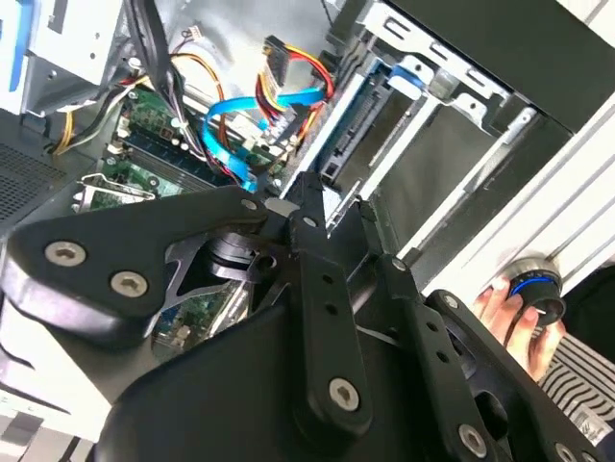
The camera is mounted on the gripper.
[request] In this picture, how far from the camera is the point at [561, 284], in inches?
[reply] It's 16.8 in away.
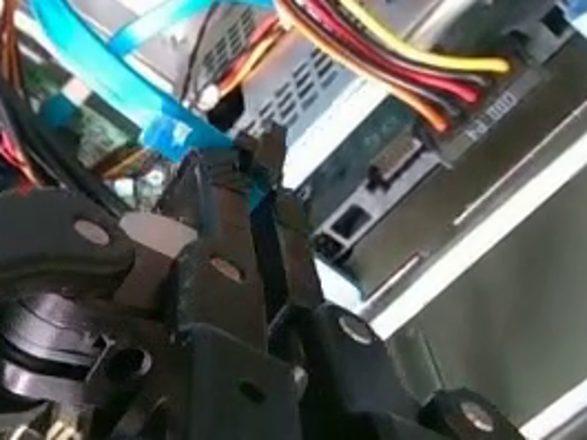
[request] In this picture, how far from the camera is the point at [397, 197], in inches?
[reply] It's 7.3 in away.
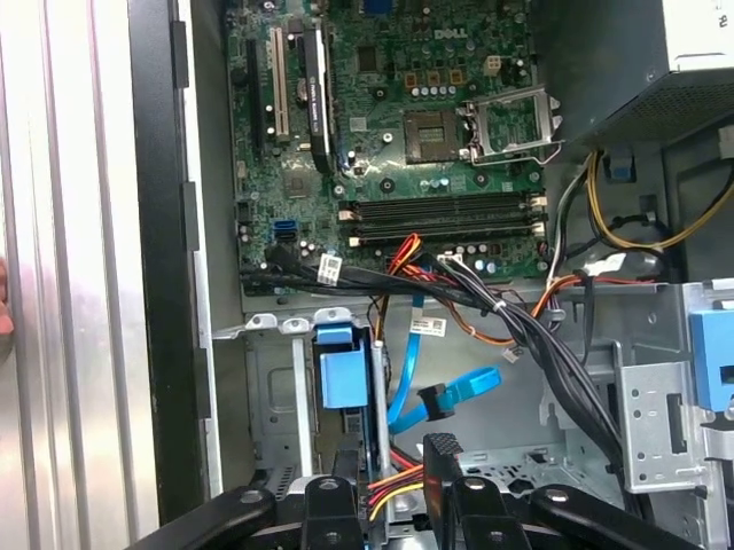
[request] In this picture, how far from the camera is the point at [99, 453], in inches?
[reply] It's 14.5 in away.
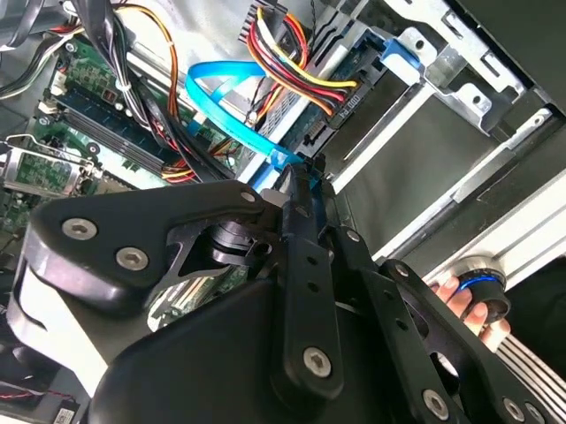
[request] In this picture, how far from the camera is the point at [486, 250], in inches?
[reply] It's 15.7 in away.
